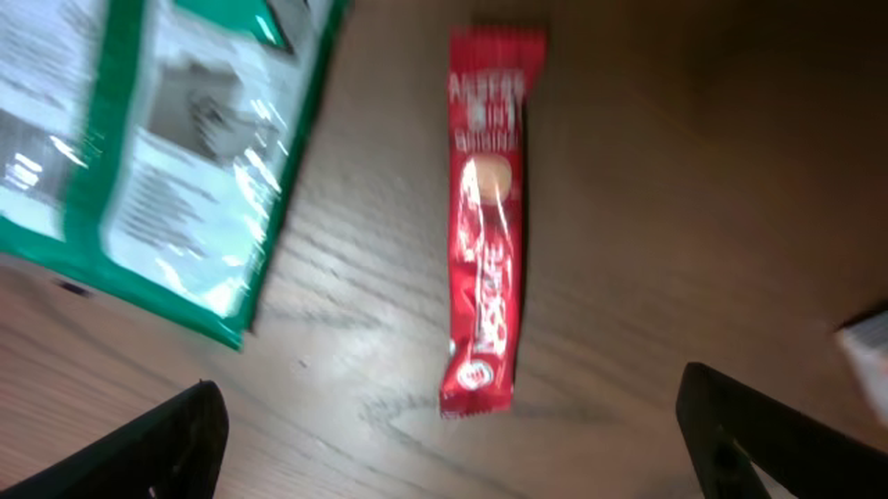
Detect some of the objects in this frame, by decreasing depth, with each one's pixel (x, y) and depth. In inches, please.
- green and white package: [150, 150], 6.9 in
- red coffee stick packet: [493, 71], 6.1 in

